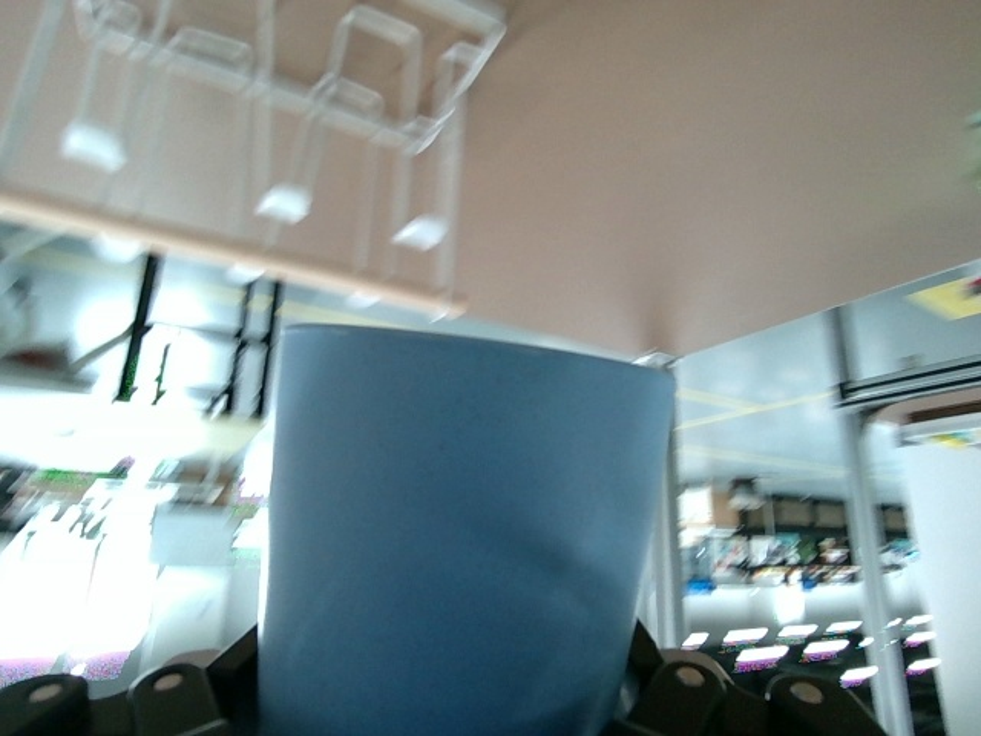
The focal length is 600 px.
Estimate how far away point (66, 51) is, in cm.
39.2
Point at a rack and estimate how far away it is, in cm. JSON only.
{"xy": [305, 106], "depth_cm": 43.6}
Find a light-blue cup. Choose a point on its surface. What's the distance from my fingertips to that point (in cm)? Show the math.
Where the fingertips would meet: pixel (458, 599), depth ≈ 16.4 cm
Light-blue cup: pixel (460, 522), depth ≈ 8.4 cm
Ahead = object depth - fingertip depth = 8.4 - 16.4 = -8.0 cm
Right of the fingertips ≈ 0.5 cm
Down from the fingertips ≈ -4.1 cm
Distance = sqrt(ahead^2 + right^2 + down^2) = sqrt((-8.0)^2 + 0.5^2 + (-4.1)^2) = 9.0 cm
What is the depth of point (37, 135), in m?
0.473
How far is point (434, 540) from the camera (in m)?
0.085
